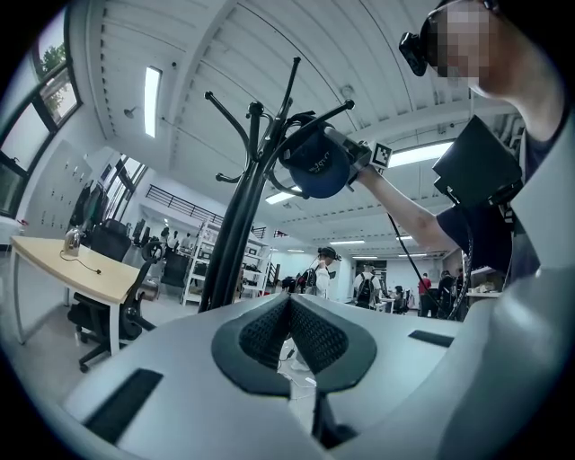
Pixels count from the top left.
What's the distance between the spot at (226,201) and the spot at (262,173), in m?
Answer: 4.19 meters
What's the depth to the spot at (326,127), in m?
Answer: 0.30 meters
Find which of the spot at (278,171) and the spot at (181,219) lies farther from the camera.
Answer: the spot at (181,219)
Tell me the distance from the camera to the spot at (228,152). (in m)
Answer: 2.08 meters
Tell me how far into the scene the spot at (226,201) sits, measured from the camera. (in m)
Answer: 3.95 meters
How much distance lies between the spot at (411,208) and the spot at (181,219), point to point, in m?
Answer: 8.57 meters
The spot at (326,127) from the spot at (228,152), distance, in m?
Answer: 2.36 meters
